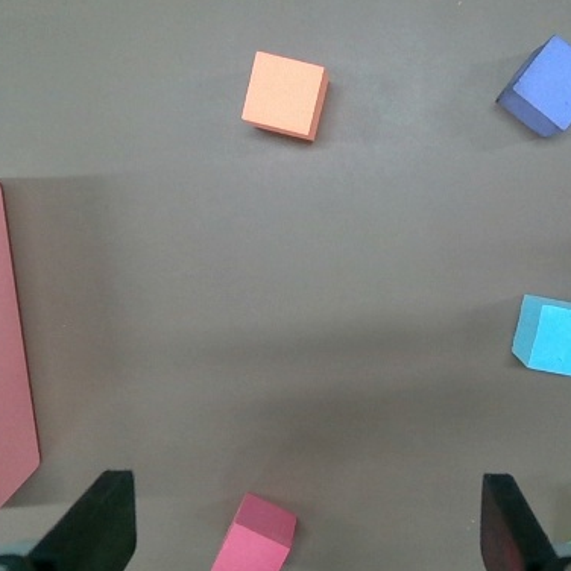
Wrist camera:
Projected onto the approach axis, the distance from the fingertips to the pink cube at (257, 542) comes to 36.0 centimetres.
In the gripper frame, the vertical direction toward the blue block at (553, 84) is up.
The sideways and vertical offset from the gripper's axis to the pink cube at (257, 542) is 7.4 centimetres left and 22.8 centimetres down.
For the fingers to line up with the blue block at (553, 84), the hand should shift 18.4 centimetres right.
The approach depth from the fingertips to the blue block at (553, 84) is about 35.0 centimetres.
